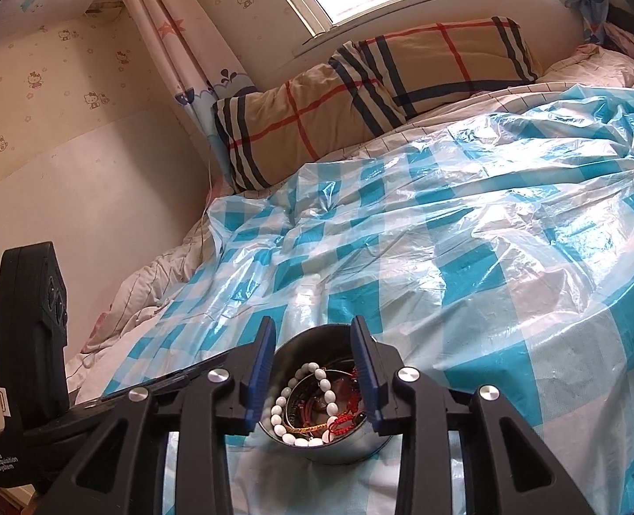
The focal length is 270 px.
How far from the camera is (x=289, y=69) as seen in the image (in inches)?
34.12

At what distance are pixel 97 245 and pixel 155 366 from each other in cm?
64.5

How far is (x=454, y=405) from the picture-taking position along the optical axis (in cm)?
6.6

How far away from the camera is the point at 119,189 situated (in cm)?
79.3

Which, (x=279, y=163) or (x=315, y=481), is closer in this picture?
(x=315, y=481)

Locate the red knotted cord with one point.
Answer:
(347,424)

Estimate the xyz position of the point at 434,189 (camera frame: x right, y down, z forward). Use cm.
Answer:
(17.5, -10.0, 36.6)

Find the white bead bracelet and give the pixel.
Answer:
(276, 410)

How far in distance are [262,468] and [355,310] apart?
164mm

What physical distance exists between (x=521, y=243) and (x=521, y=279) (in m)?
0.043

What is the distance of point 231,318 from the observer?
36.4 cm

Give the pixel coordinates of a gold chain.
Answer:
(308, 426)

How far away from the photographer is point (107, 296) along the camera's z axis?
68.3 centimetres

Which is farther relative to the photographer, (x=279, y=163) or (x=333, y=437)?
(x=279, y=163)

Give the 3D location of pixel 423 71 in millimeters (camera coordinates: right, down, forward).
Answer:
(325, -565, 636)

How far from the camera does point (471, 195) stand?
29.2 cm

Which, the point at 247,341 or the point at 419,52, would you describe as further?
the point at 419,52

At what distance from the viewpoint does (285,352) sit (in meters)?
0.203

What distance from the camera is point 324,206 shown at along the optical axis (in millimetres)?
591

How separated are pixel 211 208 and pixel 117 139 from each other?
0.610 meters
